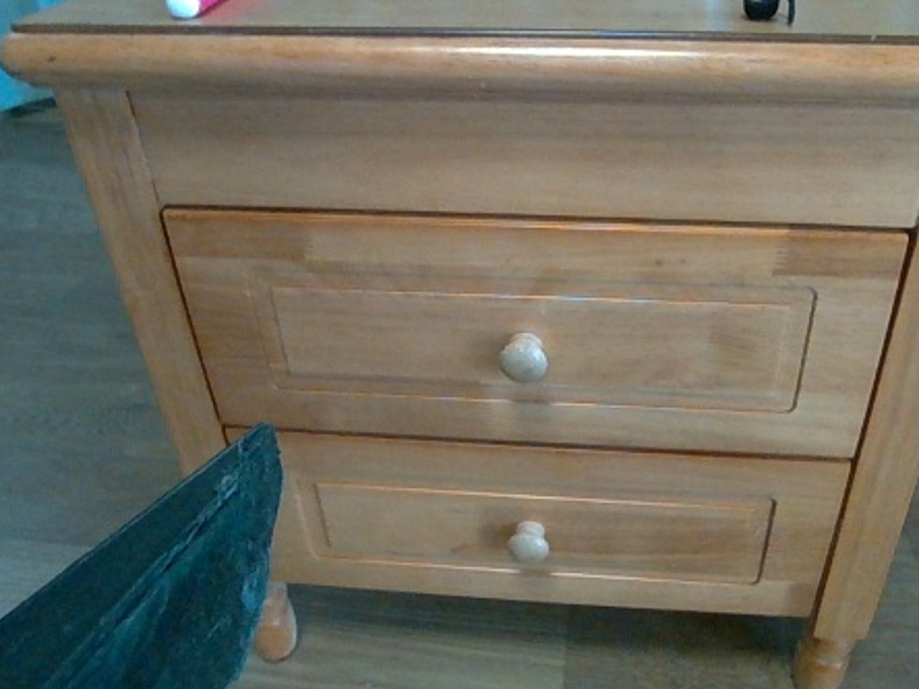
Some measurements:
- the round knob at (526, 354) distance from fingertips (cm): 32
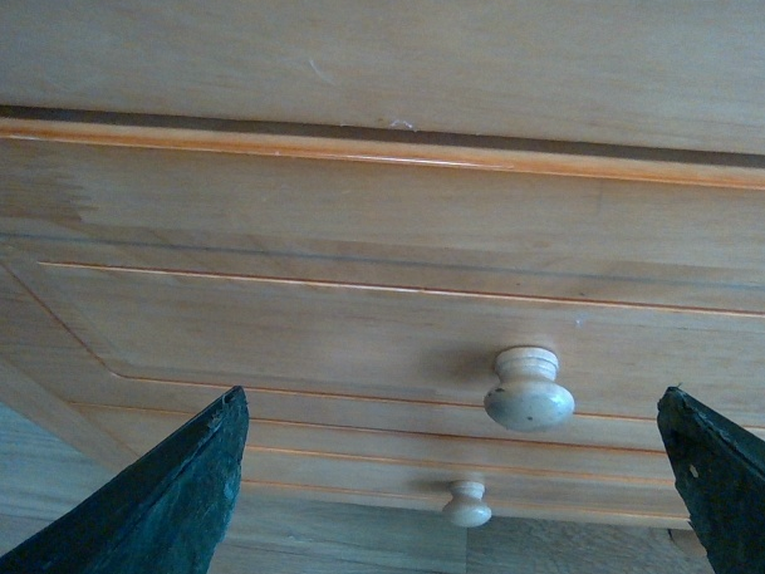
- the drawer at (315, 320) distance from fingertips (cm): 5
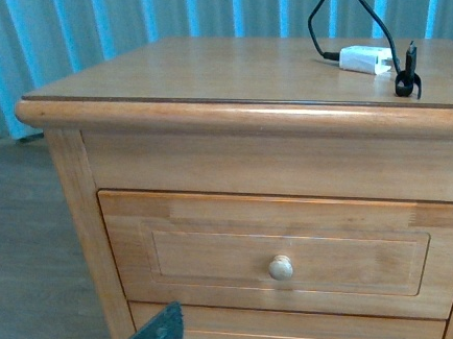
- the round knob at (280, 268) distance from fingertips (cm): 32
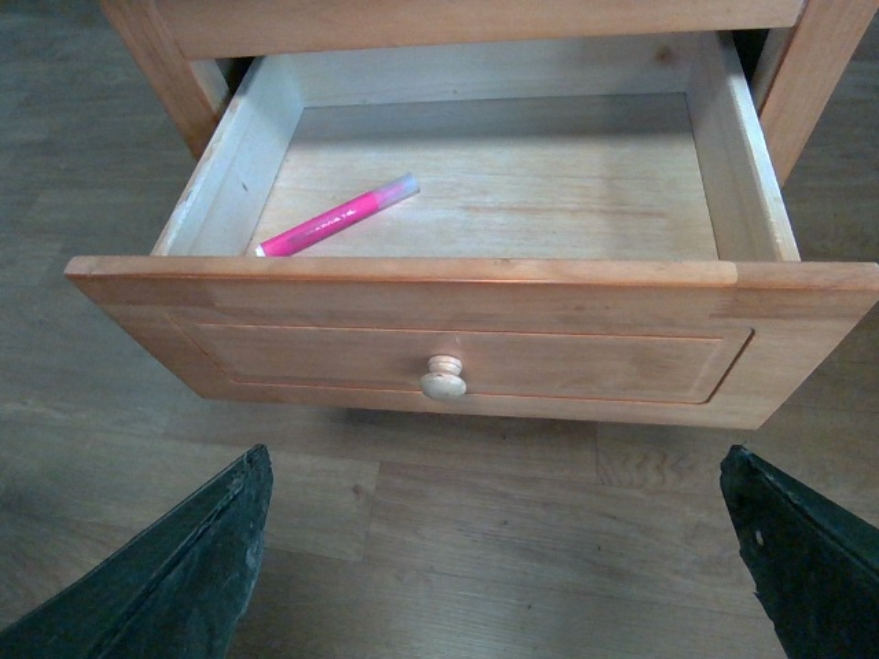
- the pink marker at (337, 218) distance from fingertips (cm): 33
